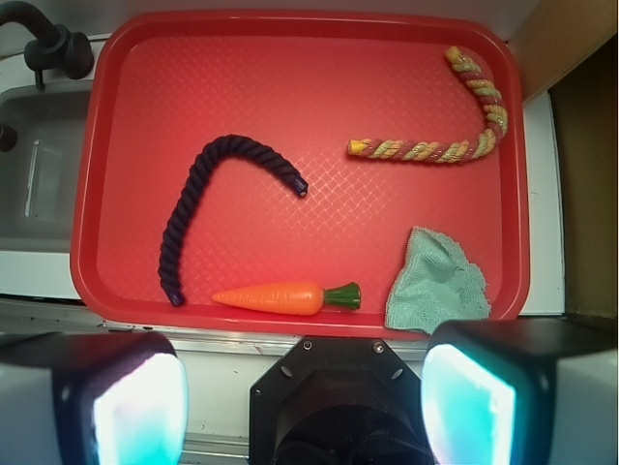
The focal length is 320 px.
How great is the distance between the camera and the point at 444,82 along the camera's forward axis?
302mm

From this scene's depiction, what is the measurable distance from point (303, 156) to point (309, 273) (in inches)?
4.30

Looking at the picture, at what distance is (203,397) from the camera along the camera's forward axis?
0.943 ft

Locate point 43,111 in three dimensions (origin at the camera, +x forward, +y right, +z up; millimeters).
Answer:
(320, -271, 135)

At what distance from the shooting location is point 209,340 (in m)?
0.291

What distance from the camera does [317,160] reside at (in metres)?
0.299

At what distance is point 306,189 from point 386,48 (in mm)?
164

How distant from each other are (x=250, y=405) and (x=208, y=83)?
30.3 centimetres

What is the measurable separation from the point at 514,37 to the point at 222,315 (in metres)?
0.387

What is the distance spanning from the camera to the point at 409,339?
267 millimetres

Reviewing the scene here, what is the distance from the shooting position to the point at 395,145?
288mm

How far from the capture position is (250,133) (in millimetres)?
302

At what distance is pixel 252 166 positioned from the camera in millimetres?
299

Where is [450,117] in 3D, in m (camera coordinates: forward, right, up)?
(0.299, 0.150, 0.115)

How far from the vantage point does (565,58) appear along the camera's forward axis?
0.232 metres

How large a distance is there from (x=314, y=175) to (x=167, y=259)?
15.4 centimetres

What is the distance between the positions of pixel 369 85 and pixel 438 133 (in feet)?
0.263

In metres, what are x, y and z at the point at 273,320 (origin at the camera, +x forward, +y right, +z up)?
(0.274, -0.018, -0.071)
